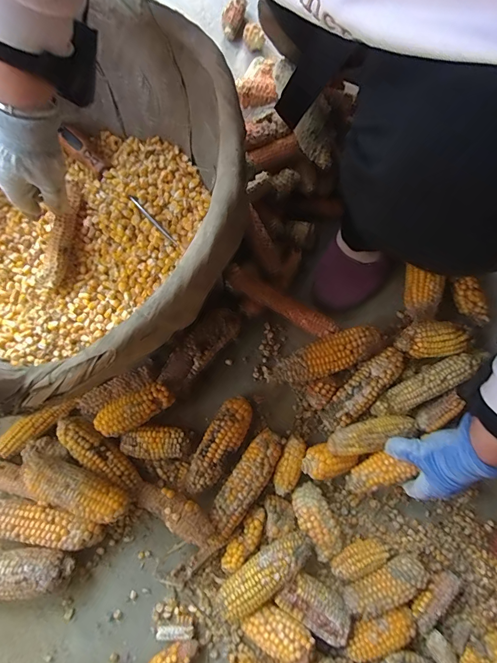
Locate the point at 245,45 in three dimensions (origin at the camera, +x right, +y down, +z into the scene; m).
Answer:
(-0.006, -0.503, 0.649)

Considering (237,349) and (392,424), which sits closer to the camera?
(392,424)

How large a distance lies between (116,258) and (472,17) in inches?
16.71

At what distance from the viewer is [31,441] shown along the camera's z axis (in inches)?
19.23

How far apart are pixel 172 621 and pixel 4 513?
0.25 m

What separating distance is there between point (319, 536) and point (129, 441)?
0.893ft

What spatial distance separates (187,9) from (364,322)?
0.66m

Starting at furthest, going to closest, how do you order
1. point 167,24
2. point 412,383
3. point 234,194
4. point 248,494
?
1. point 412,383
2. point 248,494
3. point 167,24
4. point 234,194

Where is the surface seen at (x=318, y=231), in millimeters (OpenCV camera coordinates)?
(108, -154, 572)

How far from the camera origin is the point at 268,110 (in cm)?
55.1

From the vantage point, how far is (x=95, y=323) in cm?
46.5

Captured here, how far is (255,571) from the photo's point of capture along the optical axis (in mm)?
448

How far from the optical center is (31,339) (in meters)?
0.45

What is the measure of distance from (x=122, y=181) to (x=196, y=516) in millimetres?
433

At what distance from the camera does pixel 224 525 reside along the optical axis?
45.8cm

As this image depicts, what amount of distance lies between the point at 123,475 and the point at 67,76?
445 millimetres

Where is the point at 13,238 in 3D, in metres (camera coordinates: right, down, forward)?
(-0.318, -0.126, 0.499)

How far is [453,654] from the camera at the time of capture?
469mm

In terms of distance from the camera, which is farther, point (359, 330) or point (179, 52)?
point (359, 330)

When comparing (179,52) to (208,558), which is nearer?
(179,52)

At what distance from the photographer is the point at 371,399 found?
19.76 inches

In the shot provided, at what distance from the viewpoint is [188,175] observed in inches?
19.67

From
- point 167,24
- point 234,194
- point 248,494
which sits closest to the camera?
point 234,194
